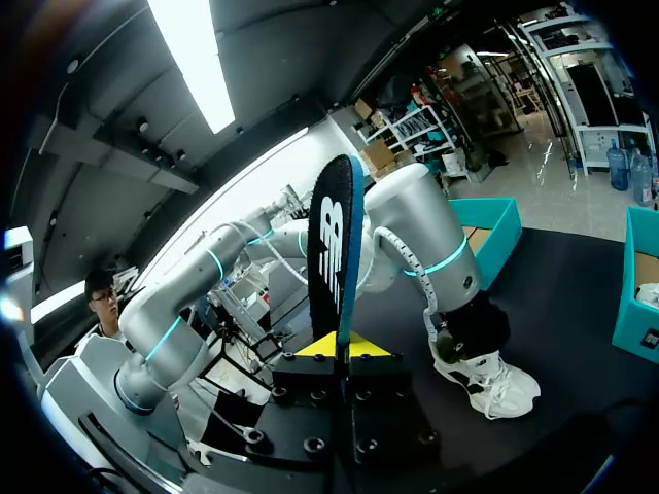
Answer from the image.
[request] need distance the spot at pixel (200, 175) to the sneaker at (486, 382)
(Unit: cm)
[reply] 537.4 centimetres
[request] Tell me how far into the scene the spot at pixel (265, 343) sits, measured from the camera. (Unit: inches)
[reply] 71.0 inches
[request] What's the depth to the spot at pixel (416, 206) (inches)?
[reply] 8.9 inches
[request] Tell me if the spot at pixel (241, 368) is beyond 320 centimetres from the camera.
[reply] Nope
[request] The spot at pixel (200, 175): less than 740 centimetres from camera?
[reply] Yep
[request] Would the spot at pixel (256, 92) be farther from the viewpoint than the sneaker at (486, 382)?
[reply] Yep
